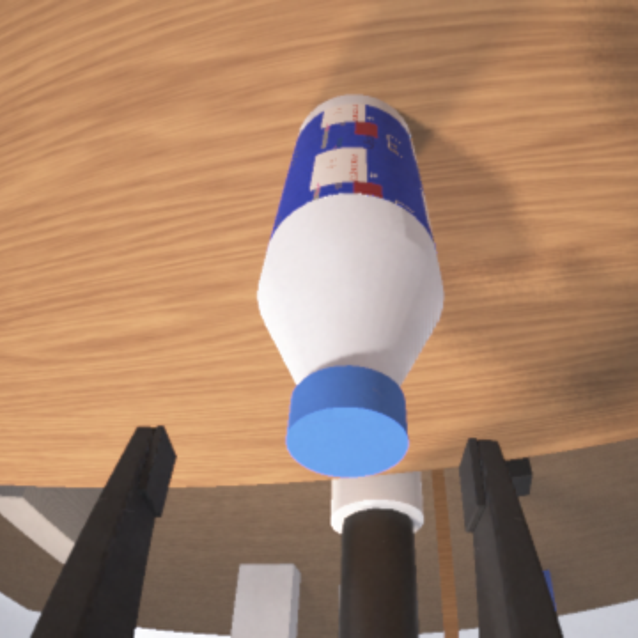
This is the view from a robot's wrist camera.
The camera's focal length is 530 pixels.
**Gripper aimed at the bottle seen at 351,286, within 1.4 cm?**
No

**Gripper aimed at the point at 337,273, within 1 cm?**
No

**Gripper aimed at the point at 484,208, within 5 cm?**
No

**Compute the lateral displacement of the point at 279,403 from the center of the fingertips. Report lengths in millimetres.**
Left 49 mm

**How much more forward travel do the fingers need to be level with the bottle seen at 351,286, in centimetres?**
About 3.3 cm

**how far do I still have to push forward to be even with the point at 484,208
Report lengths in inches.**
About 6.9 in

